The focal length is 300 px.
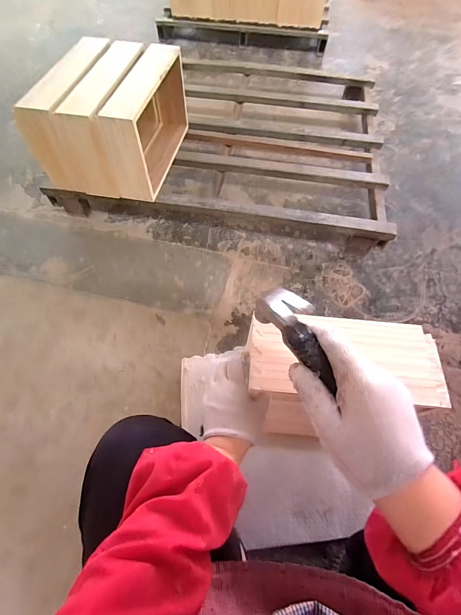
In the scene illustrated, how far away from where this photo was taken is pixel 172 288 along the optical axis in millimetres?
979

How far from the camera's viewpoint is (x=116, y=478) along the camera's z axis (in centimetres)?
39.2

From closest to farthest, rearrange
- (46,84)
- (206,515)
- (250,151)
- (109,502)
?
(206,515), (109,502), (46,84), (250,151)

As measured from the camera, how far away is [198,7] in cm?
161.7

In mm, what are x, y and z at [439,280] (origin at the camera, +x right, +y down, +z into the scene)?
(720, -93, 1029)

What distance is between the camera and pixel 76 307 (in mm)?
941

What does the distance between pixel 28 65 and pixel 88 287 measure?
1595 mm

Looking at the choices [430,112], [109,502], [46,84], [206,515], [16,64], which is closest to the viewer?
[206,515]

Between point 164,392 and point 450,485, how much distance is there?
0.699 meters

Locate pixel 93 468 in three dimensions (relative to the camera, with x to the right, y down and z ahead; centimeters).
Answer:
(-18.1, 21.2, 39.4)

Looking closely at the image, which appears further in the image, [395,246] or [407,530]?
[395,246]

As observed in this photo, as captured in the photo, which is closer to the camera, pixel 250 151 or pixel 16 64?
pixel 250 151

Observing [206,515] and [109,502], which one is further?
[109,502]

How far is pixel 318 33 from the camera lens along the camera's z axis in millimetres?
1628

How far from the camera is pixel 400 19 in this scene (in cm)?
186.1

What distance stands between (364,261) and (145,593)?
1050mm

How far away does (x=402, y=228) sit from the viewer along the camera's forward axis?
1.115 m

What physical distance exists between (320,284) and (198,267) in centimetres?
41.9

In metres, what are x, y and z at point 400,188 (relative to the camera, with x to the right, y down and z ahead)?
(0.691, -0.483, 1.217)

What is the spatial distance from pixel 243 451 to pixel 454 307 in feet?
3.121

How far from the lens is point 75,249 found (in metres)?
1.088

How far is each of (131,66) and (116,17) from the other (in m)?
1.513

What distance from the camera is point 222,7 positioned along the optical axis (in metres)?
1.621
